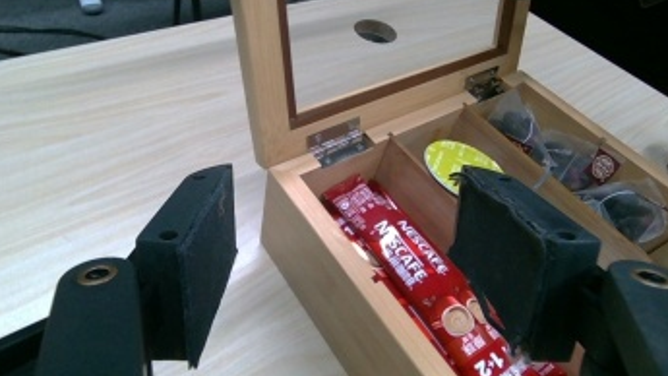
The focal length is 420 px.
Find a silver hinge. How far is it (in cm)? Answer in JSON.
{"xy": [341, 142], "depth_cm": 24.6}
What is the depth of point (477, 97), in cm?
29.6
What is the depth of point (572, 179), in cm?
27.5
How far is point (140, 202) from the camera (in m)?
0.286
